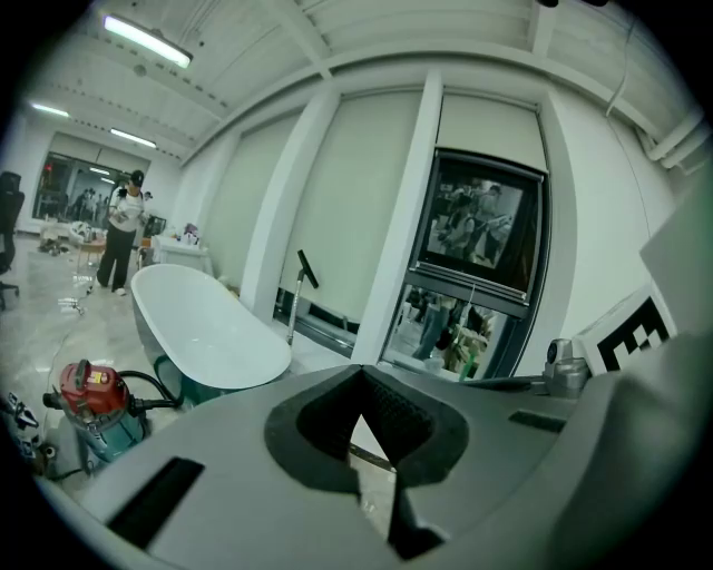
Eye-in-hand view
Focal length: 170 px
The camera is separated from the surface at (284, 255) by 48 in.
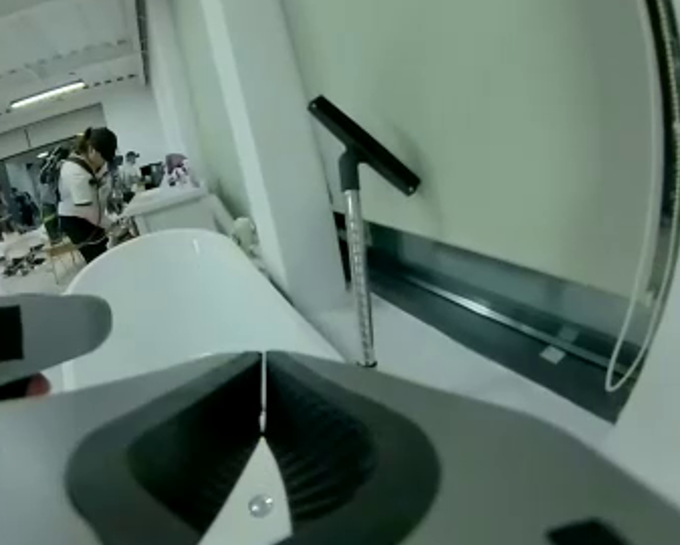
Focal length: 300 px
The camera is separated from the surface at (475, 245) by 21 in.
